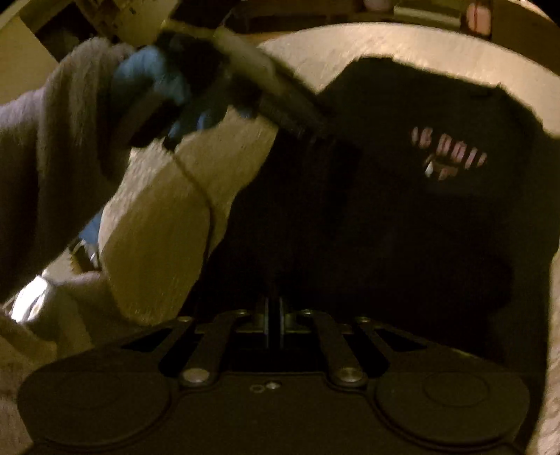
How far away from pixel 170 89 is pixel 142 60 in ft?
0.11

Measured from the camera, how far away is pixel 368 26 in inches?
14.96

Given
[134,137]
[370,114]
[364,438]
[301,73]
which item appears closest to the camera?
[364,438]

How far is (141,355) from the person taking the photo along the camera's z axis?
0.06m

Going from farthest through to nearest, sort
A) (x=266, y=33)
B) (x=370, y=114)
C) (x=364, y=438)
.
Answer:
(x=266, y=33)
(x=370, y=114)
(x=364, y=438)

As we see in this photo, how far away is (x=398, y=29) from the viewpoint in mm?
346

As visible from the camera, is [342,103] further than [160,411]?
Yes

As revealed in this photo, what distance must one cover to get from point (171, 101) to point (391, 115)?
0.739 feet

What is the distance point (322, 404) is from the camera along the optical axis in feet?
0.16

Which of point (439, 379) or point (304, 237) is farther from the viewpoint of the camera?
point (304, 237)

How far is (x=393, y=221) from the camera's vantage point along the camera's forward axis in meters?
0.20

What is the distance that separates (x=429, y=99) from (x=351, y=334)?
0.983ft

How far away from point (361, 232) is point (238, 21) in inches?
93.05

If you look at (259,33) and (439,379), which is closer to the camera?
(439,379)

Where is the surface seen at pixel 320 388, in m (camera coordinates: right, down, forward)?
(0.011, 0.035, 0.052)

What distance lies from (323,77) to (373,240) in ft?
0.92

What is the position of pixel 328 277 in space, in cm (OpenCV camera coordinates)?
(4.2, 3.1, 19.7)

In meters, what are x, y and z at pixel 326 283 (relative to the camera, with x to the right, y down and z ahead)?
(0.040, 0.035, 0.195)

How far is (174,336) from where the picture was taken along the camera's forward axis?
0.08 m

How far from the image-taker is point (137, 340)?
72mm

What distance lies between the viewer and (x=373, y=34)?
0.36 meters

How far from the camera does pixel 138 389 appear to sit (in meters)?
0.05

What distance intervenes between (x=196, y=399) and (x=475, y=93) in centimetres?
39.8
